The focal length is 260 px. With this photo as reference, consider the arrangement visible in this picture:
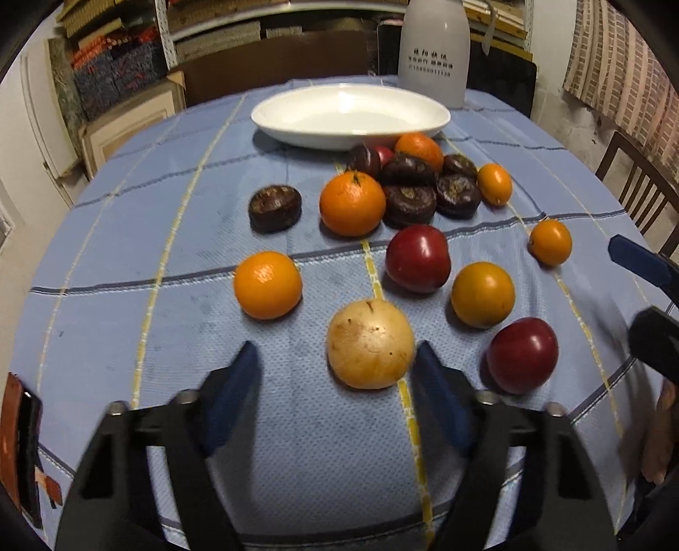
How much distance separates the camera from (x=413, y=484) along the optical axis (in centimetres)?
8.8

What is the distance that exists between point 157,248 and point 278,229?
114 mm

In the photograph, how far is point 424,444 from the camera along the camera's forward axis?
0.100 m

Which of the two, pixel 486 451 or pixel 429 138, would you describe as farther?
pixel 429 138

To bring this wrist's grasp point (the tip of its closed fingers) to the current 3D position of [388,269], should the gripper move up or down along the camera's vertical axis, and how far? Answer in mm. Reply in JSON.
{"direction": "up", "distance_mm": 40}

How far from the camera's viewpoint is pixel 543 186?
0.759 ft

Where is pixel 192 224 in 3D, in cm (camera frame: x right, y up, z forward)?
(-12.6, 4.8, 20.1)

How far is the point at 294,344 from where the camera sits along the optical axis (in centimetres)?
13.7

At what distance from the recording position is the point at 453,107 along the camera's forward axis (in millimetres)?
384

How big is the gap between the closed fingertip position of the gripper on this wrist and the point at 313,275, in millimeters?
52

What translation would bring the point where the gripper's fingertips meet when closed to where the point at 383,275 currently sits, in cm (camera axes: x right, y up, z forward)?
(3.0, 3.7, 3.1)

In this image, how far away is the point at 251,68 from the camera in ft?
2.642

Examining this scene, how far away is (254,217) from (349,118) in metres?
0.240

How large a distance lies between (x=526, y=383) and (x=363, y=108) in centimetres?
40.5

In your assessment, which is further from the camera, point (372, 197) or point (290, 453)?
point (372, 197)

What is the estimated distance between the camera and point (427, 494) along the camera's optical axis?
0.084 m

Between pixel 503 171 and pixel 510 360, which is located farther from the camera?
pixel 503 171

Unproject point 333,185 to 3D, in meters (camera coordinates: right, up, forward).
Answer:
(-0.002, 0.061, 0.163)

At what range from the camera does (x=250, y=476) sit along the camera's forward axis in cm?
9.3

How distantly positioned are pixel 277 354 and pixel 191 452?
3.38 inches

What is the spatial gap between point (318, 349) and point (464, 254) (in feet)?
0.395

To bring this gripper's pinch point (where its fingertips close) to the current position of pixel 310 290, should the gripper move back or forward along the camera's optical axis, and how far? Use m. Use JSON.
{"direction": "forward", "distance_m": 0.026}

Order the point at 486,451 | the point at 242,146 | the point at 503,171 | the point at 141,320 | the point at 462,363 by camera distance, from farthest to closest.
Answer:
the point at 242,146
the point at 503,171
the point at 141,320
the point at 462,363
the point at 486,451

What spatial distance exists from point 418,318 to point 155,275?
0.192m

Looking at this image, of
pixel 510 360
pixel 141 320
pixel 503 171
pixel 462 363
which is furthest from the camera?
pixel 503 171

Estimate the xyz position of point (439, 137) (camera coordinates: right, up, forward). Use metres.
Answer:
(0.138, 0.189, 0.293)

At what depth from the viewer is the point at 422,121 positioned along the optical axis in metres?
0.303
